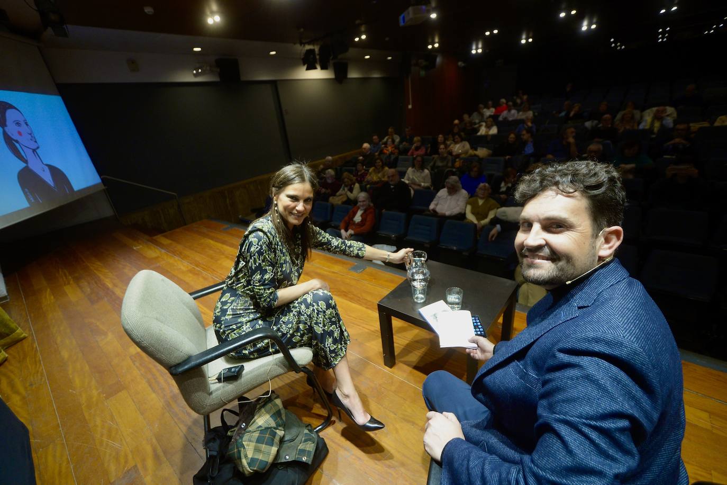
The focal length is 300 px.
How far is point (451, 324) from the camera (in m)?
1.37
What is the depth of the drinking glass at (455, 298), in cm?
152.8
